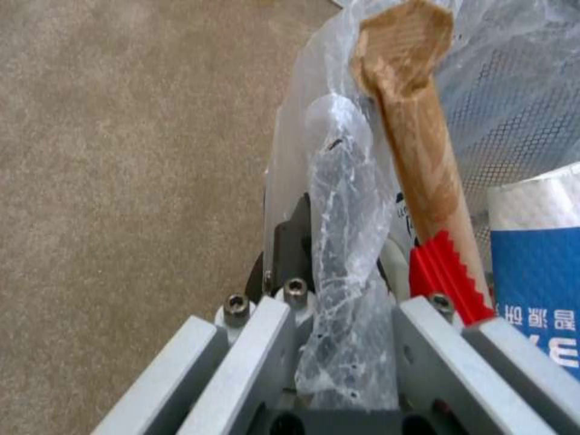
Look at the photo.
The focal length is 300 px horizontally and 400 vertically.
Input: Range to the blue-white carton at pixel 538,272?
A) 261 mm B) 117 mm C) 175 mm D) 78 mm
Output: B
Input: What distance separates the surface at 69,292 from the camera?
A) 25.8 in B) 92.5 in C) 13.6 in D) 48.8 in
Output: C
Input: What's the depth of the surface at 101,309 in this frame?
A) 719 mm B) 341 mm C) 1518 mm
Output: B
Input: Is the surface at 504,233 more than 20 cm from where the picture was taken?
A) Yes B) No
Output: B
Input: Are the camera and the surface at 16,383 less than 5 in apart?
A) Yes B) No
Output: B
